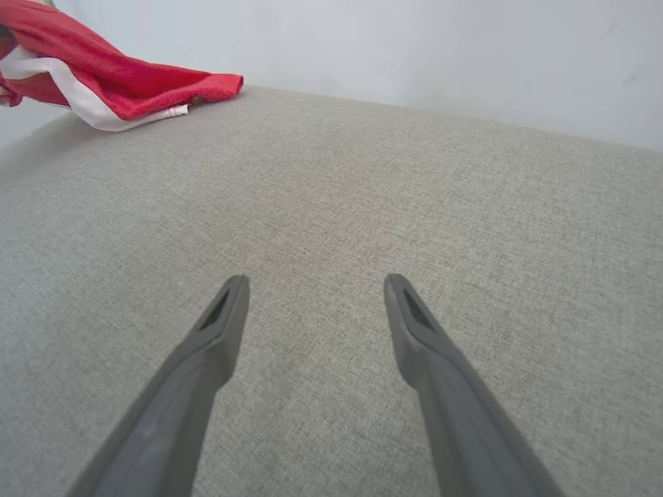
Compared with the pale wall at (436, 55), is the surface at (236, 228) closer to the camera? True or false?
True
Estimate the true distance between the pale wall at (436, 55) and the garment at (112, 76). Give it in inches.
13.4 inches
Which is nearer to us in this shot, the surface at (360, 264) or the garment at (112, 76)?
The surface at (360, 264)
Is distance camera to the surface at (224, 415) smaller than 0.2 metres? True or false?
True
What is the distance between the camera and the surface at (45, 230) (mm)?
215 millimetres
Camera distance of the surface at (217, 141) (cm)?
26.7 centimetres
